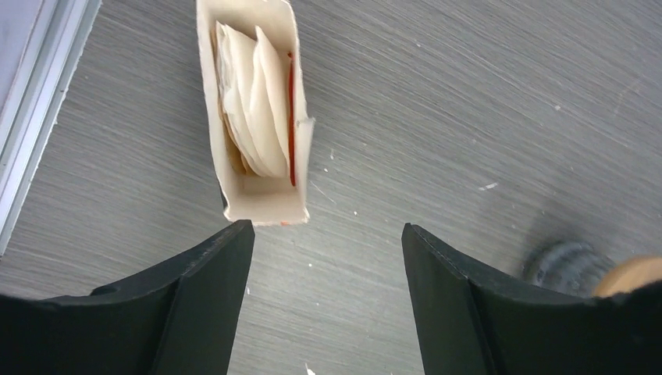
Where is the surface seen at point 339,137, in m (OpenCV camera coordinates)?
(0.009, -0.054, 0.346)

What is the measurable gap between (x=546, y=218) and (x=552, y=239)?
3.0 cm

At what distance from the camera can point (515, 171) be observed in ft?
1.273

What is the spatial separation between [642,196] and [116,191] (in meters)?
0.610

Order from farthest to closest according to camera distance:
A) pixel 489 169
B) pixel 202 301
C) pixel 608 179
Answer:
1. pixel 608 179
2. pixel 489 169
3. pixel 202 301

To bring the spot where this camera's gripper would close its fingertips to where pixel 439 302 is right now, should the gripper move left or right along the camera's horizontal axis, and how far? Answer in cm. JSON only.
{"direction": "right", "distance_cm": 3.4}

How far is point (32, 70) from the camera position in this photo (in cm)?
29.5

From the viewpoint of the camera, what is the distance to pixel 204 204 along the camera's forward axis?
1.087 feet

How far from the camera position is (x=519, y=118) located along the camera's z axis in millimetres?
380

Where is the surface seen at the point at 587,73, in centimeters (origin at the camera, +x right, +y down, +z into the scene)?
(29.9, -13.5, 38.8)

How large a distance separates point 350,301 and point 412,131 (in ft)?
0.649

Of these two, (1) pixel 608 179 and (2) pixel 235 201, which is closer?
(2) pixel 235 201

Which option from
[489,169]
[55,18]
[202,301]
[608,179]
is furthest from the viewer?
[608,179]

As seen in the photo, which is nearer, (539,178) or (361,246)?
(361,246)

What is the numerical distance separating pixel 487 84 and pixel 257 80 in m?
0.270

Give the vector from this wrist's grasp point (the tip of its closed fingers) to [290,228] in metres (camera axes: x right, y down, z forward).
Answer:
(-0.040, 0.022, 0.201)

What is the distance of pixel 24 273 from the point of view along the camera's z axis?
311mm

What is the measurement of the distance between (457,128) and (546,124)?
4.50 inches

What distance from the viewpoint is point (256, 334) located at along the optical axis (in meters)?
0.359

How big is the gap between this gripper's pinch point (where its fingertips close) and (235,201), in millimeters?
87

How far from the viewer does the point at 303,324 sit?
367mm

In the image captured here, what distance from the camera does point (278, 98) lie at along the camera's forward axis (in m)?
0.215

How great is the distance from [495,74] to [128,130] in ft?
1.244

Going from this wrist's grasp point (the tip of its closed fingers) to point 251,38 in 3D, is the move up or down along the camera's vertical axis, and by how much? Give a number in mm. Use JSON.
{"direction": "up", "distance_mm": 113}

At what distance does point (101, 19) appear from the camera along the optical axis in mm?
294

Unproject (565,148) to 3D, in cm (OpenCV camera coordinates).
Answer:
(27.8, -4.8, 39.6)

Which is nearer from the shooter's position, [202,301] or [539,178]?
[202,301]
